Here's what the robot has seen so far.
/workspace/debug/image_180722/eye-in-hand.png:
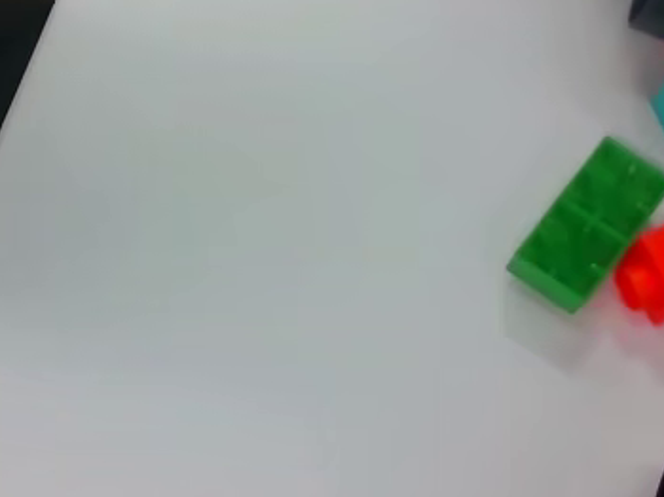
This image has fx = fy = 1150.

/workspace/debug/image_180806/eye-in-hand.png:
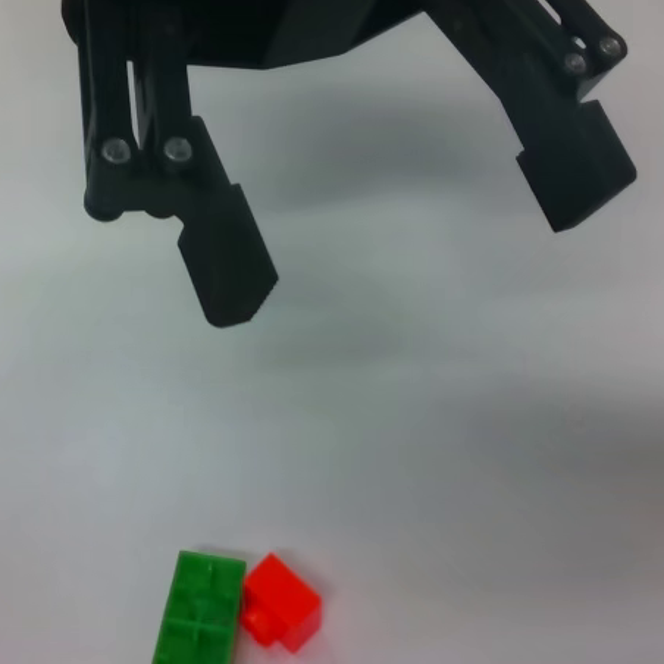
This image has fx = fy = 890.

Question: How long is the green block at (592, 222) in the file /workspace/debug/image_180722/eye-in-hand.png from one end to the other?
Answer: 3.4 cm

